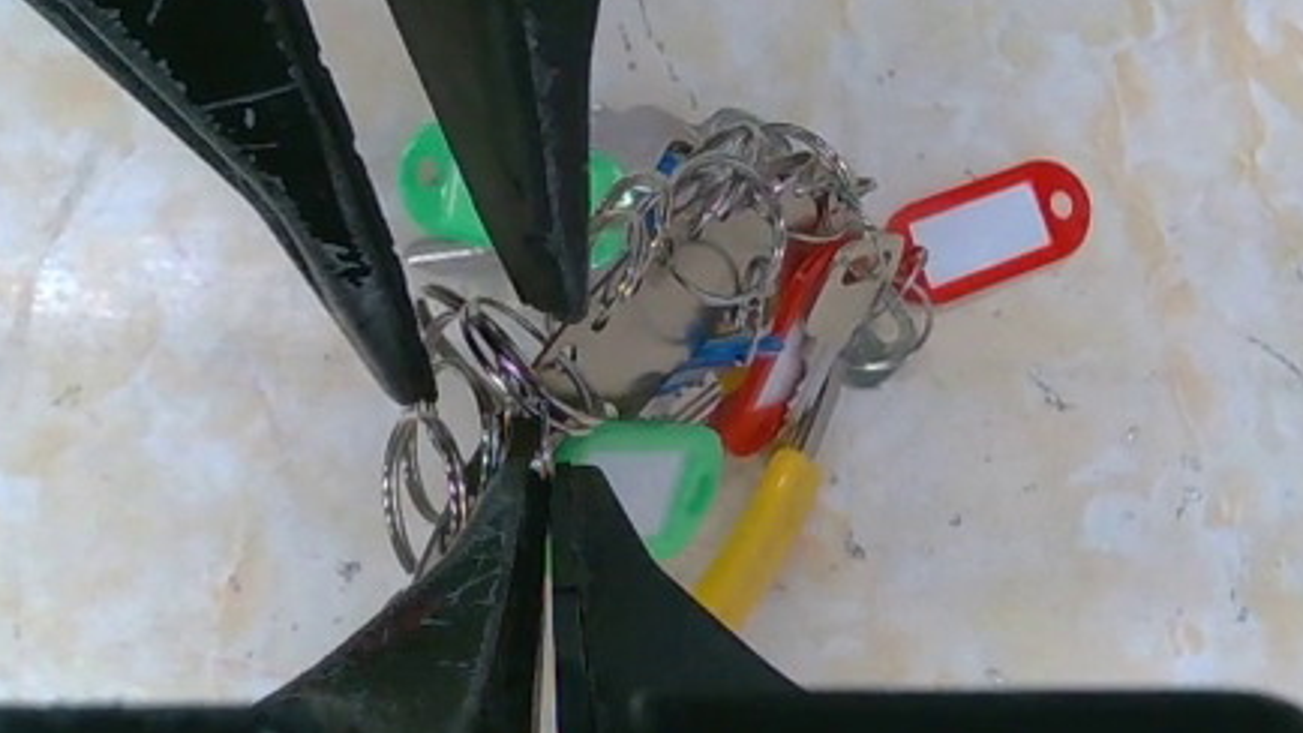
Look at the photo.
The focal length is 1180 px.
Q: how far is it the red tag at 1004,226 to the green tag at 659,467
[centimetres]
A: 11.7 cm
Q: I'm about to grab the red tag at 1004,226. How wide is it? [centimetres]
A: 2.2 cm
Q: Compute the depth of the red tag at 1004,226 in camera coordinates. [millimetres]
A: 248 mm
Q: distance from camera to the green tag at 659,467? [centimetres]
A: 17.1 cm
